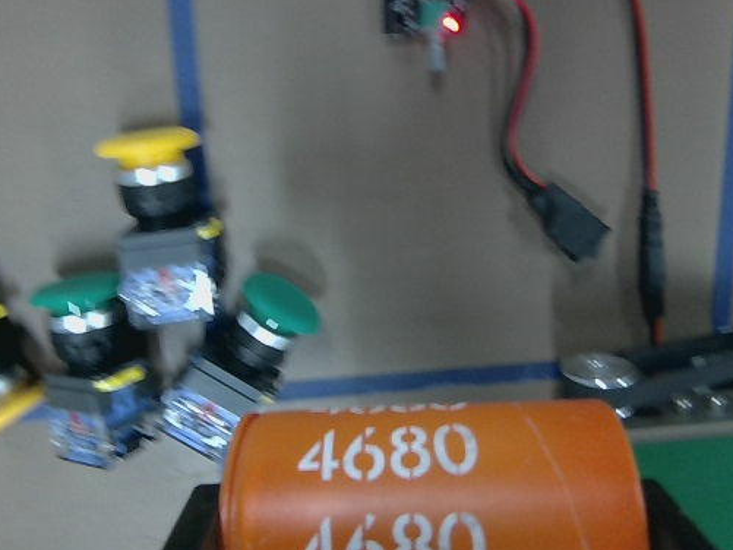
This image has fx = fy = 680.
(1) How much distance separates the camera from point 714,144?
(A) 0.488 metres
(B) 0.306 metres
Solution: B
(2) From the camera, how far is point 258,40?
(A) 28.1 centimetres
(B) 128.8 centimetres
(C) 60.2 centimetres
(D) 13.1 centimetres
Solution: A
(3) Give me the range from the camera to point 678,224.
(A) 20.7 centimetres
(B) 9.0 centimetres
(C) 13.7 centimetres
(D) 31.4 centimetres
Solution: D
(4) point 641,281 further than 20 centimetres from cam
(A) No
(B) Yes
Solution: B
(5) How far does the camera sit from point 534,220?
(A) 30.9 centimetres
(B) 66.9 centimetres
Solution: A
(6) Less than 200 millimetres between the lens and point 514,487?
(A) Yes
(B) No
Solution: A
